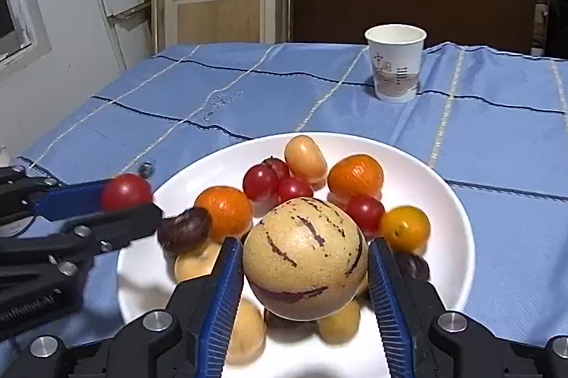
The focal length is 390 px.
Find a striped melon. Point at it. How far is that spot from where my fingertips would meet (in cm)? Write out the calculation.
Where the fingertips would meet: pixel (310, 257), depth: about 12.9 cm
Striped melon: pixel (303, 257), depth: about 10.9 cm
Ahead = object depth - fingertip depth = 10.9 - 12.9 = -2.0 cm
Right of the fingertips: about -0.2 cm
Down from the fingertips: about -0.6 cm
Straight-line distance = sqrt(ahead^2 + right^2 + down^2) = sqrt((-2.0)^2 + (-0.2)^2 + (-0.6)^2) = 2.1 cm
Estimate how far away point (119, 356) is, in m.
0.06
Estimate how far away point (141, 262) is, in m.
0.27
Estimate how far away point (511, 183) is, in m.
0.34
